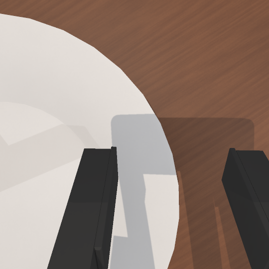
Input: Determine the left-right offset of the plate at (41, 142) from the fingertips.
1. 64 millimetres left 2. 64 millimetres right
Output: 1. 64 millimetres left
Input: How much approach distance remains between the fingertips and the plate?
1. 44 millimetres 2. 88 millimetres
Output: 1. 44 millimetres
